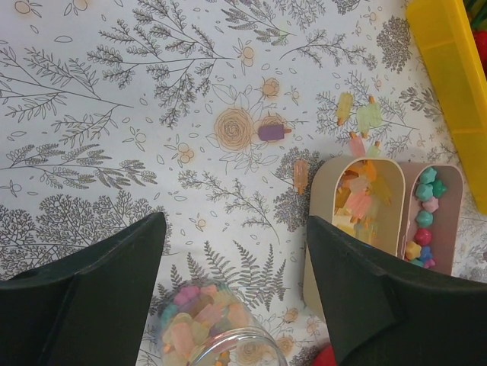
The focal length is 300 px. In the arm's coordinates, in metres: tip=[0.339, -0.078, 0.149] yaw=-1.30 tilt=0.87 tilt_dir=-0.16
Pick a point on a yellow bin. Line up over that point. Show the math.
Yellow bin: at (445, 69)
Spot straight below the gripper: (172, 191)
Error right in the image ≈ 0.318 m
Error up in the image ≈ 0.135 m
Image right, in the arm's axes = (cos(yaw), sin(yaw)) = (cos(-1.30), sin(-1.30)) = (0.267, -0.964)
Image up, in the arm's axes = (-sin(yaw), cos(yaw)) = (0.964, 0.267)
Move = error right × image right + error up × image up = 0.318 × (0.267, -0.964) + 0.135 × (0.964, 0.267) = (0.215, -0.271) m
Goal = tip + move = (0.339, -0.078) + (0.215, -0.271) = (0.554, -0.349) m
Distance to move = √(0.215² + (-0.271)²) = 0.346 m
Lined up before the move (within 0.02 m)? 0.346 ≥ 0.02, so no
